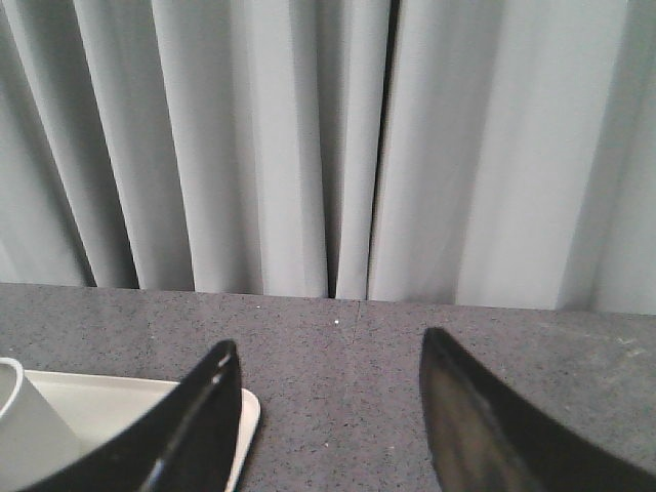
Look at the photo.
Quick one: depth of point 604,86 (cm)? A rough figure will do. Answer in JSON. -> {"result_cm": 51}
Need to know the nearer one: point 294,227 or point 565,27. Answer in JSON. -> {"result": "point 565,27"}
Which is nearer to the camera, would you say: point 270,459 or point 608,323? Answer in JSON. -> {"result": "point 270,459"}
